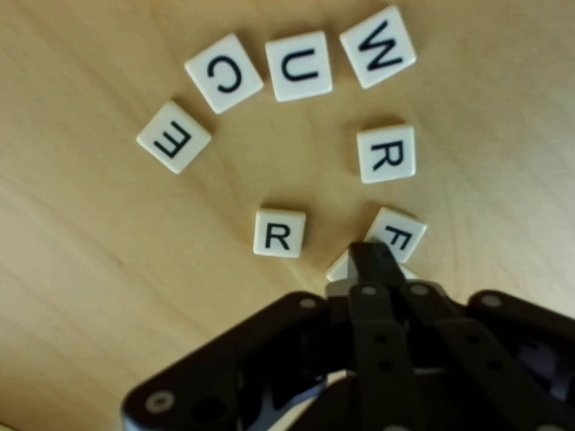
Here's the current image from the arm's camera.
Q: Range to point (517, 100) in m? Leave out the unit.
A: 0.148
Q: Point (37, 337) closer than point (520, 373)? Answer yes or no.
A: no
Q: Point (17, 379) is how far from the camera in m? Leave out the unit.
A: 0.199
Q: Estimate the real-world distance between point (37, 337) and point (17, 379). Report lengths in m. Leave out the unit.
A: 0.029
